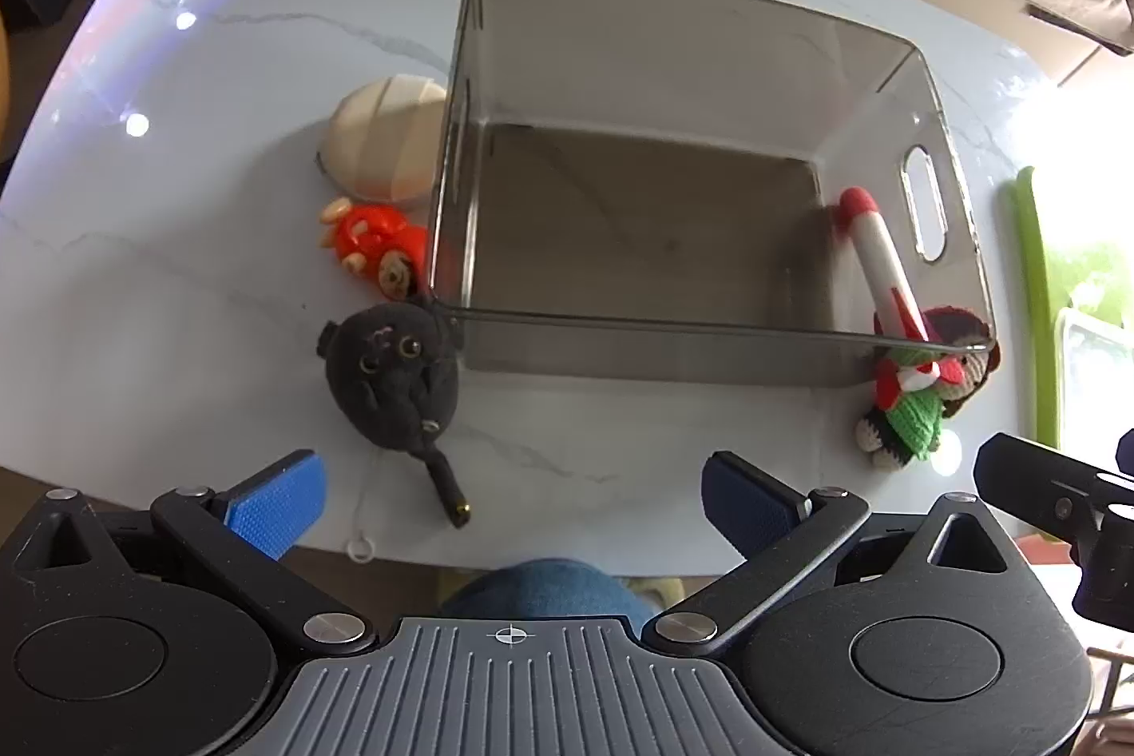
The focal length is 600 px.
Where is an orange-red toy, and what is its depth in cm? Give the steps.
Position in the image: (372, 239)
Edge pixels: (355, 273), (397, 209)
Size in pixels = sqrt((397 - 355)^2 + (273 - 209)^2) = 77 px
Physical size ≈ 4.6 cm
Depth = focal length * physical size / size in pixels = 600 * 4.6 / 77 = 35.8 cm
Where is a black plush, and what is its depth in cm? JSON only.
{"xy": [390, 357], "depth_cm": 25.0}
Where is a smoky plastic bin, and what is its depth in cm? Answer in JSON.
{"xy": [652, 149], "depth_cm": 41.2}
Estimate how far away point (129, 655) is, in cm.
4.9
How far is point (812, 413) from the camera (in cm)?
36.6
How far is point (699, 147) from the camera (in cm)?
41.3
